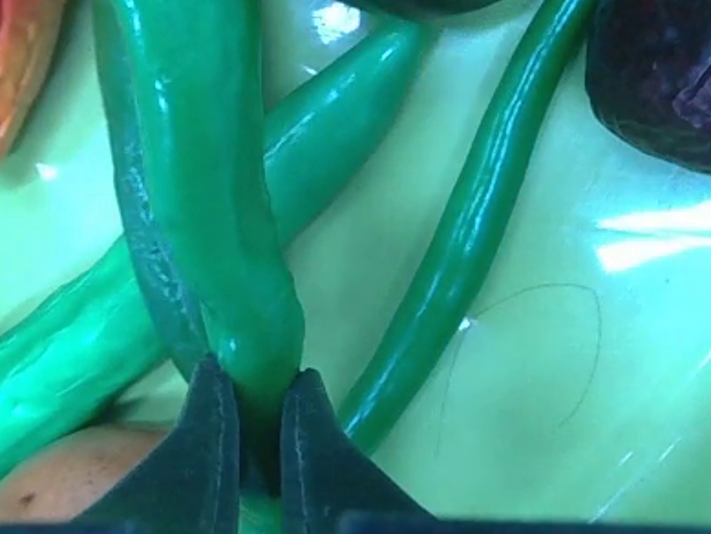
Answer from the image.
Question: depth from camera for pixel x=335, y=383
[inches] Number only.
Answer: 8.5

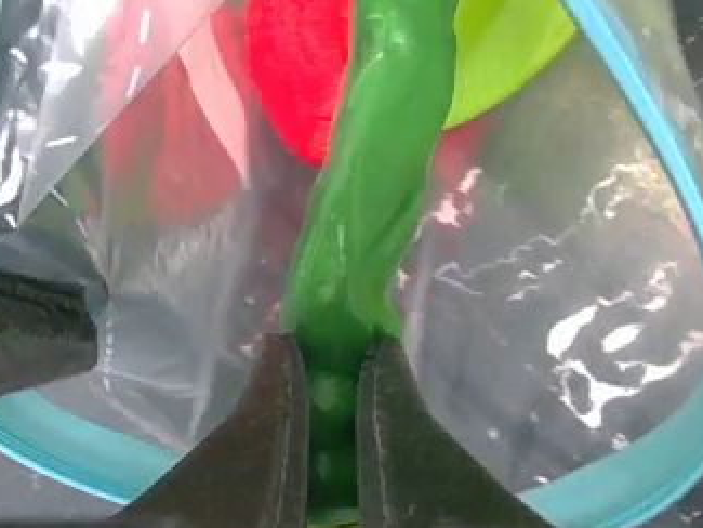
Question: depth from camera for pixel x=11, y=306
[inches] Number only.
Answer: 4.1

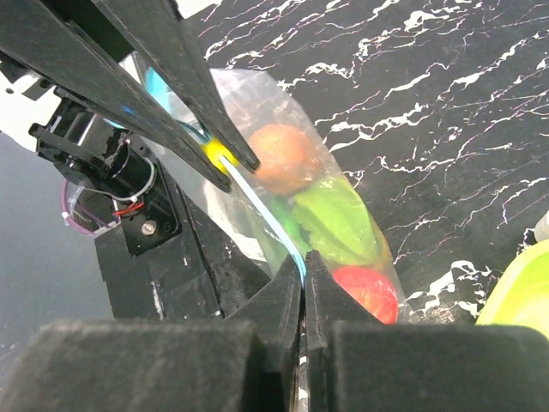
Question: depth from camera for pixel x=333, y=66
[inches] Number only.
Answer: 19.6

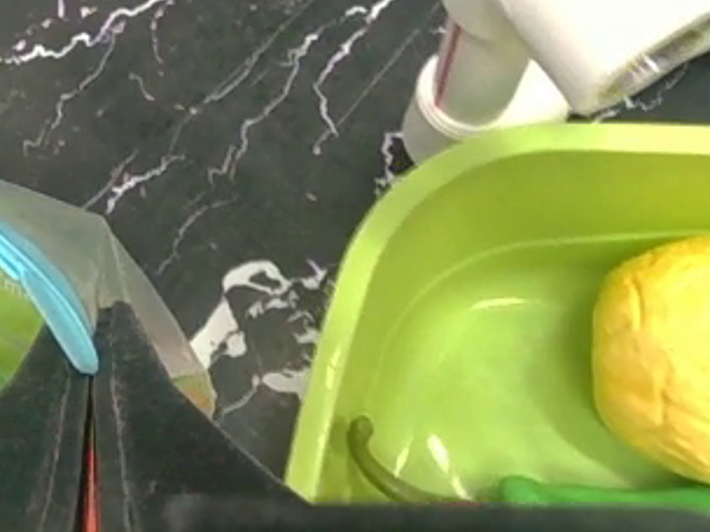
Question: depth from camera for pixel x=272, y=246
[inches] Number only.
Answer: 14.3

